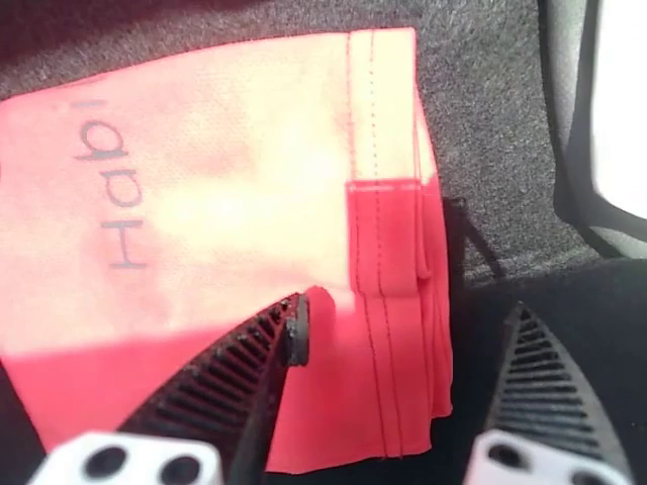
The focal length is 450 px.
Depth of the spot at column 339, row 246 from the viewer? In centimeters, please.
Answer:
14.6 centimeters.
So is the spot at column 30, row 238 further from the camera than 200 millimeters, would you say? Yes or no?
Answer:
No.
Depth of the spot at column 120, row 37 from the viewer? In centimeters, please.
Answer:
15.0 centimeters.
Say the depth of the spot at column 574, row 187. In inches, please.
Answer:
6.1 inches.
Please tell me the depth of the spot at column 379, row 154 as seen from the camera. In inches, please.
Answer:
5.6 inches.
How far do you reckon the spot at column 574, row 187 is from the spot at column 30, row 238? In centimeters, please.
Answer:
18.1 centimeters.
